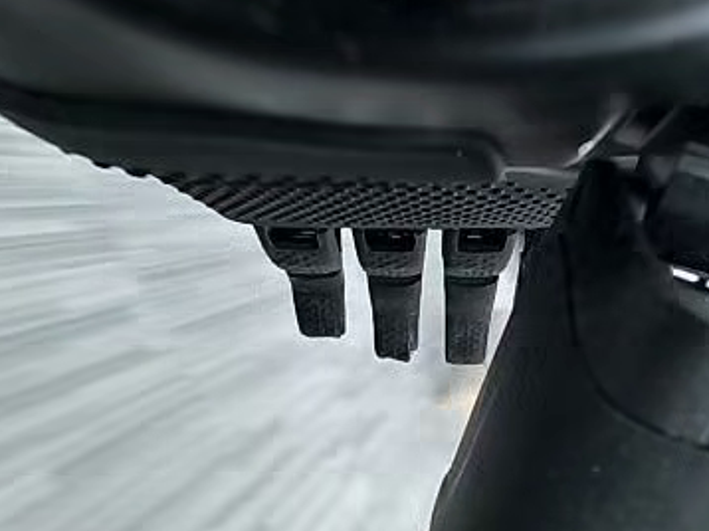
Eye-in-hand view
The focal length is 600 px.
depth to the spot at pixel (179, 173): 0.072 m.
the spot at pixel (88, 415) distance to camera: 0.976 m.
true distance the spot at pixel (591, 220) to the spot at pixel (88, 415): 1.043 m.
